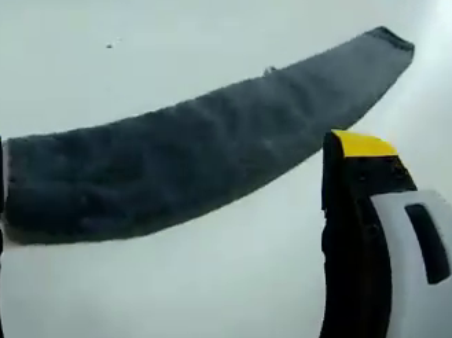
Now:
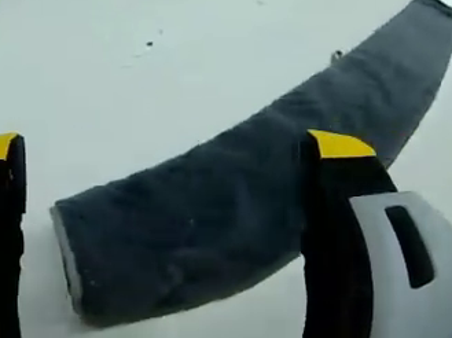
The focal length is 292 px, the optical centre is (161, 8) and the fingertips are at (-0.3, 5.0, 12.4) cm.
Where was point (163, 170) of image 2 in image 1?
[96, 131]
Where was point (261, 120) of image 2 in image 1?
[183, 108]
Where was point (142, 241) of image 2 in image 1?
[66, 177]
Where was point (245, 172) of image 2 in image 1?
[158, 142]
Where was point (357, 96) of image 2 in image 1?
[278, 103]
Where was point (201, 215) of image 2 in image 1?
[116, 167]
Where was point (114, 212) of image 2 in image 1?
[50, 152]
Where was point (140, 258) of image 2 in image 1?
[62, 190]
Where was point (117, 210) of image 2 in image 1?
[52, 152]
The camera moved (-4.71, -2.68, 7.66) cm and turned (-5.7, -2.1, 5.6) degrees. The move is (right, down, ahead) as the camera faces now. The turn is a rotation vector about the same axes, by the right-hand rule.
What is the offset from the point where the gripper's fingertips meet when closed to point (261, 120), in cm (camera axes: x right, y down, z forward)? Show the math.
Match in image 1: (183, 108)
Lens distortion: too large to triangulate
Depth ≈ 24.6 cm
Right of the camera ≈ 9.4 cm
Down from the camera ≈ 10.3 cm
Offset = (right, down, depth) - fingertips = (9.4, 10.3, 24.6) - (-0.3, 5.0, 12.4) = (9.7, 5.3, 12.2) cm
Between the fingers? no
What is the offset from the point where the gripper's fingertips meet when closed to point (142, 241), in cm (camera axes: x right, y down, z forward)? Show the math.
Match in image 1: (66, 177)
Lens distortion: too large to triangulate
Depth ≈ 14.8 cm
Right of the camera ≈ -1.2 cm
Down from the camera ≈ 15.4 cm
Offset = (right, down, depth) - fingertips = (-1.2, 15.4, 14.8) - (-0.3, 5.0, 12.4) = (-0.9, 10.4, 2.4) cm
Between the fingers? no
